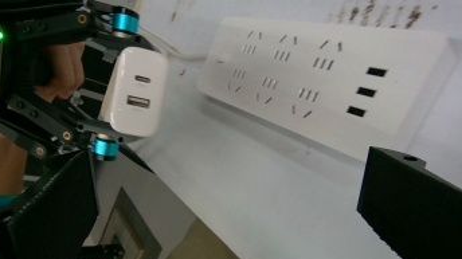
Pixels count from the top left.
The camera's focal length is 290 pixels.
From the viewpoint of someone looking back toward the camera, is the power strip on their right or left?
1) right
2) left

2) left

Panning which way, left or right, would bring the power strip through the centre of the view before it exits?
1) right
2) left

1) right

